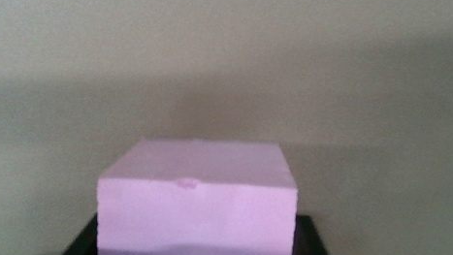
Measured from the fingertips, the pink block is 2 in away.
